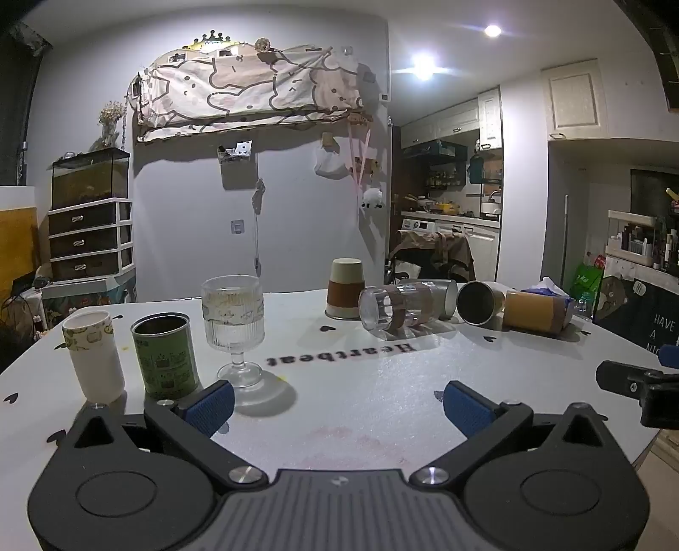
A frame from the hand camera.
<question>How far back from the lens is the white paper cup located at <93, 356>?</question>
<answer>26.1 centimeters</answer>
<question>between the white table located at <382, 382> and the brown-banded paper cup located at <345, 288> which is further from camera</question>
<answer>The brown-banded paper cup</answer>
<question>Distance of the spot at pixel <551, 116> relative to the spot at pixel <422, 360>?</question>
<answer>186.8 centimeters</answer>
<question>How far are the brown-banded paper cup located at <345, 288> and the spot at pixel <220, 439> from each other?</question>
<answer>36.6 centimeters</answer>
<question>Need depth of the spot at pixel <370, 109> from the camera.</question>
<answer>118.4 centimeters</answer>
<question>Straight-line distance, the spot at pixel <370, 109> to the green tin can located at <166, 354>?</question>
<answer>131.8 centimeters</answer>
